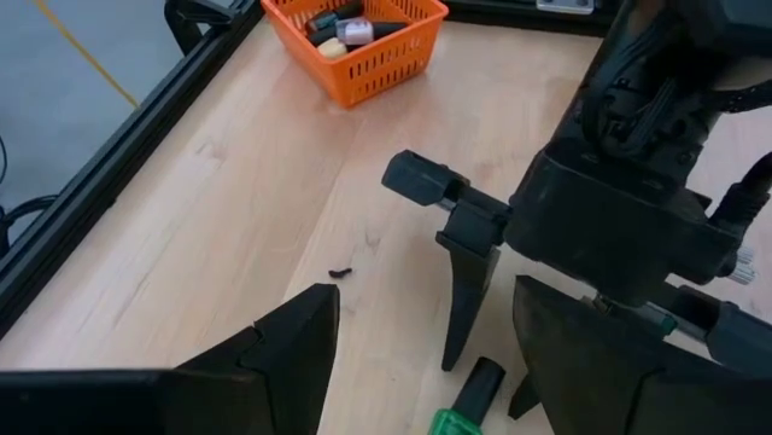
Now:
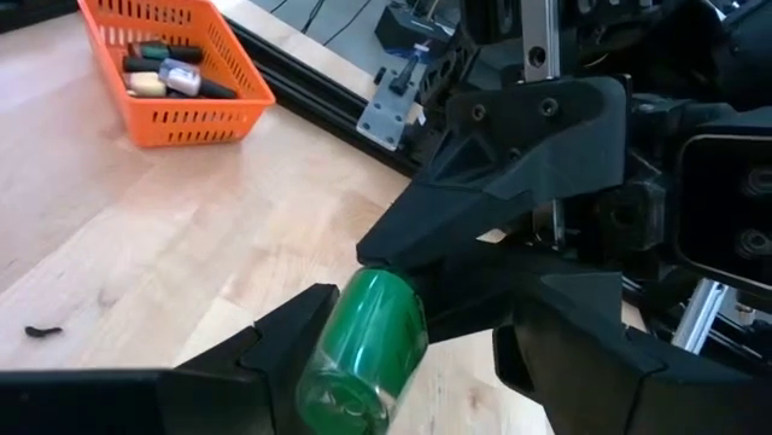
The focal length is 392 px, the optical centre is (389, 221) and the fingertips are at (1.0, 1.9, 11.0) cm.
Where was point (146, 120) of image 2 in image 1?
[345, 78]
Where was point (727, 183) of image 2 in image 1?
out of view
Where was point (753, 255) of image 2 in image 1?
out of view
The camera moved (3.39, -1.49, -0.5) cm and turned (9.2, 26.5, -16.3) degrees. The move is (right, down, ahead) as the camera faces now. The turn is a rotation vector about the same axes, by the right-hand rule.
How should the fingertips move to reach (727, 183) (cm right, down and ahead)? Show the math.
Match in image 1: out of view, so can't triangulate
Depth ≈ 11.2 cm
Right of the camera = (x − centre x) × depth ÷ focal length = (727 − 389) × 11.2 ÷ 392 = 9.7 cm
Down from the camera = (y − centre y) × depth ÷ focal length = (183 − 221) × 11.2 ÷ 392 = -1.1 cm
Offset = (right, down, depth) − fingertips = (9.7, -1.1, 11.2) − (1.0, 1.9, 11.0) = (8.7, -3.0, 0.2) cm
Between the fingers? no
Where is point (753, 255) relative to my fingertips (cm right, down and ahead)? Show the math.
Match in image 1: out of view, so can't triangulate
Depth ≈ 11.2 cm
Right of the camera = (x − centre x) × depth ÷ focal length = (753 − 389) × 11.2 ÷ 392 = 10.4 cm
Down from the camera = (y − centre y) × depth ÷ focal length = (255 − 221) × 11.2 ÷ 392 = 1.0 cm
Offset = (right, down, depth) − fingertips = (10.4, 1.0, 11.2) − (1.0, 1.9, 11.0) = (9.4, -0.9, 0.2) cm
Between the fingers? no
